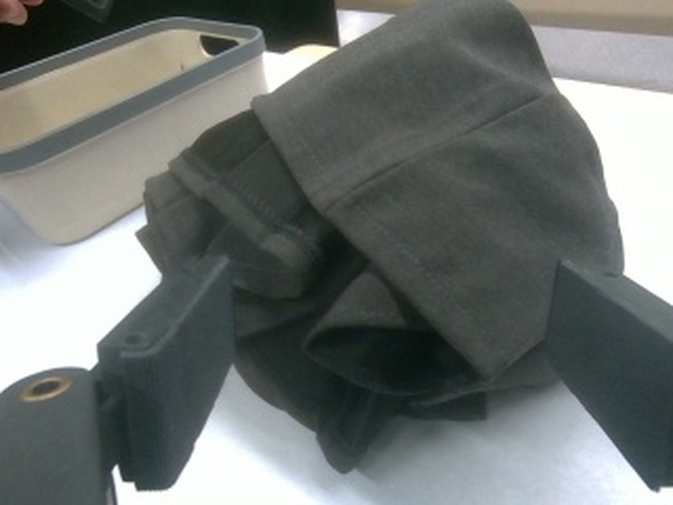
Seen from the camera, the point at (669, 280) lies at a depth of 26.2 cm.
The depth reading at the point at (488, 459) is 20.4 cm.
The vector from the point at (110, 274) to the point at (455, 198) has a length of 27.8 cm.
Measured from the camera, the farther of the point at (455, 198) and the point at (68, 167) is the point at (68, 167).
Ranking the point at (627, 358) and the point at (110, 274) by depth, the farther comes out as the point at (110, 274).
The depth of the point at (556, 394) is 22.1 cm.
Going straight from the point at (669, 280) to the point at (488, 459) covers 16.0 cm.
